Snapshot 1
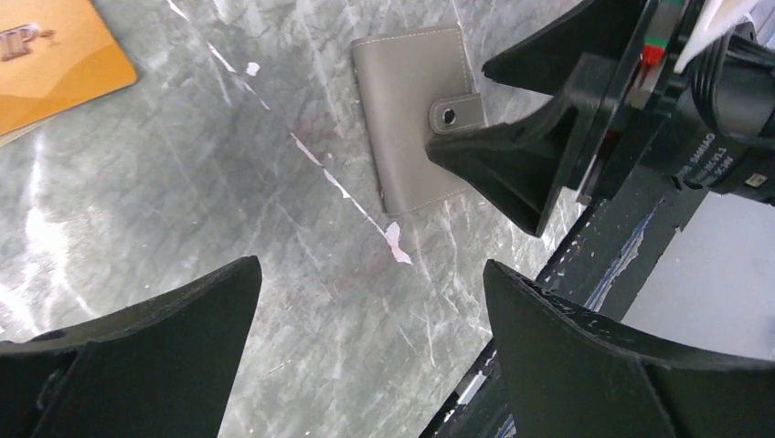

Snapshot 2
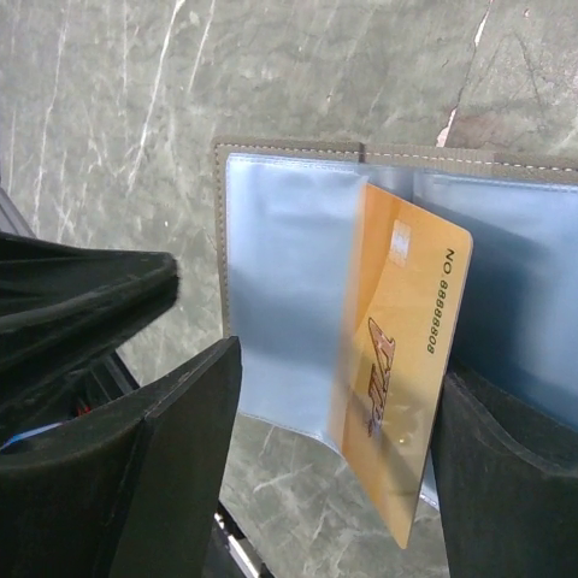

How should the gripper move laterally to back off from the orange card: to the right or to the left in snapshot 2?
Left.

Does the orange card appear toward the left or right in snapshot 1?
Left.

